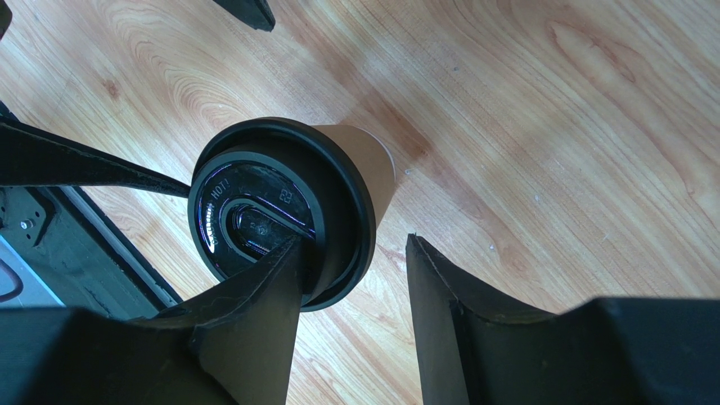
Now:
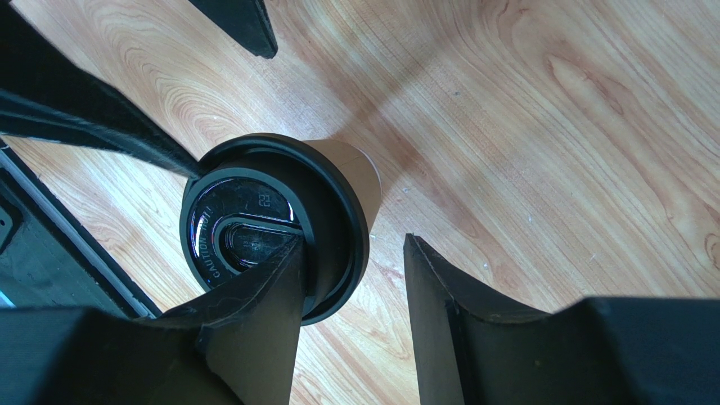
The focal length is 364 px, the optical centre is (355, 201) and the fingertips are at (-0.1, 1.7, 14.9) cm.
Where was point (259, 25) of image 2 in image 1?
[254, 1]
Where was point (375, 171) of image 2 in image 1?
[388, 154]
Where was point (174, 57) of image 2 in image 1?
[179, 48]
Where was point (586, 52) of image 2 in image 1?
[592, 16]
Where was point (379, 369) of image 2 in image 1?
[388, 354]
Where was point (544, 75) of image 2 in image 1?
[547, 44]
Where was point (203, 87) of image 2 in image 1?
[208, 76]
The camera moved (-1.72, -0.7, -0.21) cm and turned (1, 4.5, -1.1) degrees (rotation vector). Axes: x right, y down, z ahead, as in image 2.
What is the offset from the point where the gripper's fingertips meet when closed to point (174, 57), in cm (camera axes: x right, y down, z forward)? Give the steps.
In image 1: (179, 48)
Lens distortion: small
Corrected for the turn = (179, 48) rotated by (-1, -4.5, 1.1) degrees = (147, 45)
Parallax in x = 147 − 174 = -27 px
Pixels from centre = 147 − 355 = -208 px
Depth = (focal length × move right − pixels from centre × move ahead) ÷ parallax = (364 × (-1.72) − (-208) × (-0.21)) ÷ (-27) = (-626.08 − 43.68) ÷ (-27) = -669.76 ÷ (-27) = 24.8 cm
Right of the camera ≈ -12.5 cm
Down from the camera ≈ -9.9 cm
From the fingertips = (right, down, depth) − fingertips = (-12.5, -9.9, 24.8) − (-0.1, 1.7, 14.9) = (-12.4, -11.6, 9.9) cm
Between the fingers? no
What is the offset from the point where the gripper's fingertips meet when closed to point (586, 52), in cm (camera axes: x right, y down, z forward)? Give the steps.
In image 1: (592, 16)
Lens distortion: small
Corrected for the turn = (592, 16) rotated by (-1, -4.5, 1.1) degrees = (555, 36)
Parallax in x = 555 − 586 = -31 px
Pixels from centre = 555 − 355 = 200 px
Depth = (focal length × move right − pixels from centre × move ahead) ÷ parallax = (364 × (-1.72) − 200 × (-0.21)) ÷ (-31) = (-626.08 − (-42)) ÷ (-31) = -584.08 ÷ (-31) = 18.8 cm
Right of the camera ≈ 12.1 cm
Down from the camera ≈ -7.8 cm
From the fingertips = (right, down, depth) − fingertips = (12.1, -7.8, 18.8) − (-0.1, 1.7, 14.9) = (12.2, -9.5, 3.9) cm
Between the fingers? no
